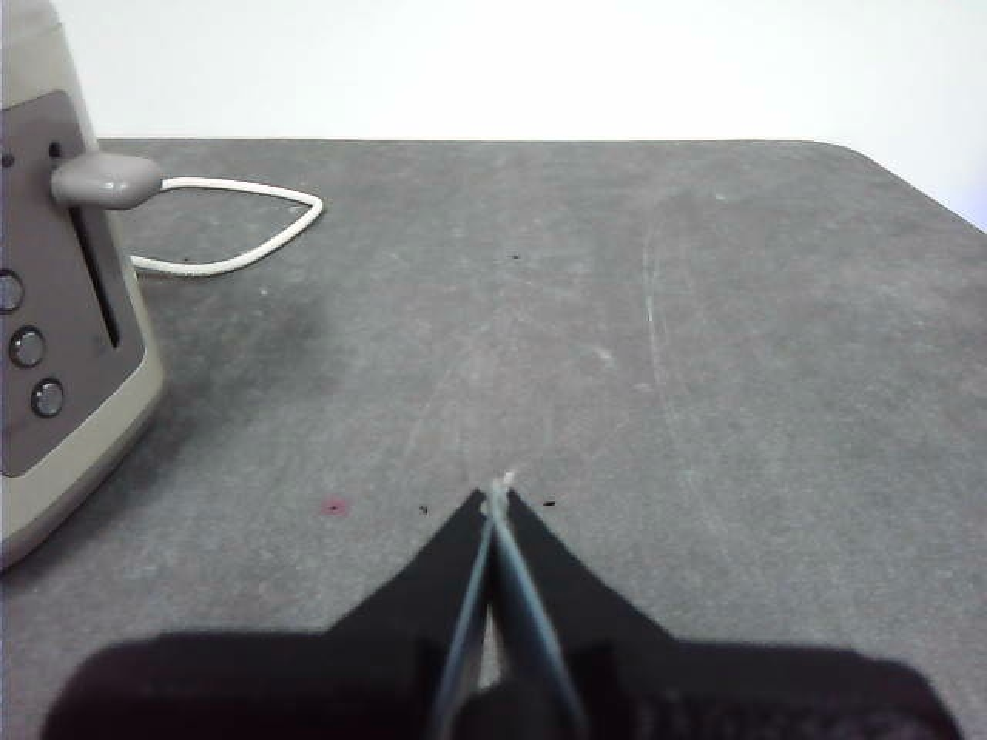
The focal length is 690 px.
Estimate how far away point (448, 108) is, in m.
0.691
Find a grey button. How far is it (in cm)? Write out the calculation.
Position in the image: (11, 289)
Edge pixels: (11, 272), (11, 310)
Apparent size = 310 - 272 = 38 px
True size ≈ 1.2 cm
Distance from the camera = focal length × true size / apparent size = 690 × 1.2 / 38 = 21.8 cm
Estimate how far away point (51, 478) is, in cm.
24.4
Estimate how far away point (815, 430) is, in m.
0.335
